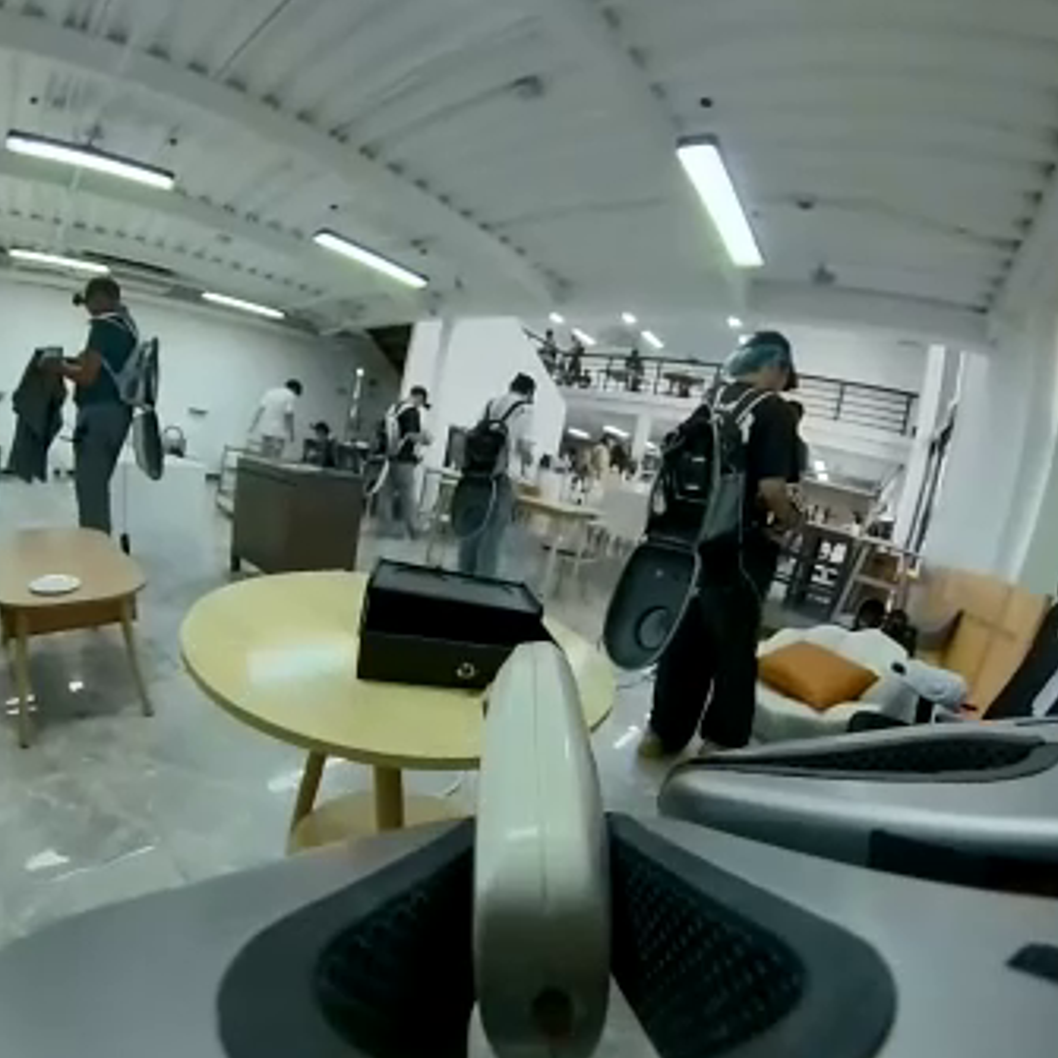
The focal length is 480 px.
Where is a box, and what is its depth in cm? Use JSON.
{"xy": [453, 623], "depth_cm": 68.9}
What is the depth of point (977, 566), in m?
2.432
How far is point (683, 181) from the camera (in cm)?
240.5
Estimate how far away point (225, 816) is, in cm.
114.3
